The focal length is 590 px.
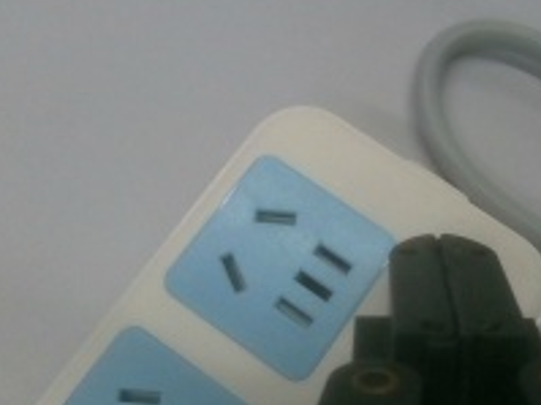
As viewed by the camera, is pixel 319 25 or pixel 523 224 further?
pixel 319 25

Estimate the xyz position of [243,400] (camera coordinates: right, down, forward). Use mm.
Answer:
(-5, 37, 109)

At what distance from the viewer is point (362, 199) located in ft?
0.38

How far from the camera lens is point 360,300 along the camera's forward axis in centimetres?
11.1

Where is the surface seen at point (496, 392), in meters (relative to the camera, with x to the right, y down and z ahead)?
(0.030, 0.025, 0.074)

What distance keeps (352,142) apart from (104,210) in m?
0.07

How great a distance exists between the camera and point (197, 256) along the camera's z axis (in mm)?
119

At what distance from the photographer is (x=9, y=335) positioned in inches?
5.96

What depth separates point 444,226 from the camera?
4.45 inches

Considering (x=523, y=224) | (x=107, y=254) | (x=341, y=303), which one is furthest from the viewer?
(x=107, y=254)

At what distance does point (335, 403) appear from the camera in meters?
0.07

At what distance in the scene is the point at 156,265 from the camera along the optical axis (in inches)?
4.72

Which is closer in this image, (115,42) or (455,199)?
(455,199)

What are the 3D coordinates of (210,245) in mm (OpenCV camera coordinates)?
(-11, 9, 119)

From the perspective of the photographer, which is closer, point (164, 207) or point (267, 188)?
point (267, 188)

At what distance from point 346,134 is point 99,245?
2.76 inches

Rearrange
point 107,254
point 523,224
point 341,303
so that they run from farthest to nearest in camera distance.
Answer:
point 107,254, point 523,224, point 341,303

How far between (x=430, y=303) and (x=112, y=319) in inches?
2.53

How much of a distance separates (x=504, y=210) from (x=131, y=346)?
8.7 centimetres

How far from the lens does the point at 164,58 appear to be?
167 mm

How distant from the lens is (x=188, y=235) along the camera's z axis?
0.396 feet

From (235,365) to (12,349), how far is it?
66mm

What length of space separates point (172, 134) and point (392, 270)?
0.08 m
